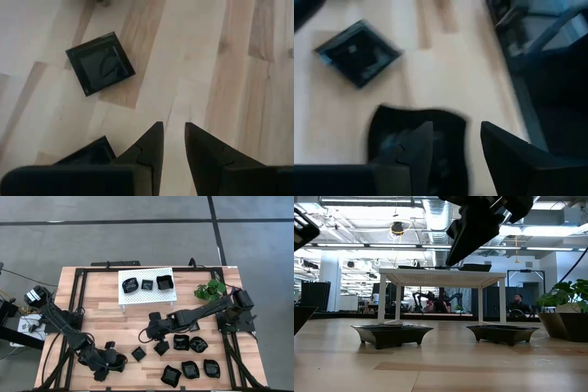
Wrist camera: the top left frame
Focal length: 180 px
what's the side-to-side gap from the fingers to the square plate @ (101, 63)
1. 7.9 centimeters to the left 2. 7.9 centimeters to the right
1
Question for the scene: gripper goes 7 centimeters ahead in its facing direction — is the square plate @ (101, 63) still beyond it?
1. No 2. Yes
2
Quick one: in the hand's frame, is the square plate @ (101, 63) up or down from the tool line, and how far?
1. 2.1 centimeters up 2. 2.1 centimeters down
1
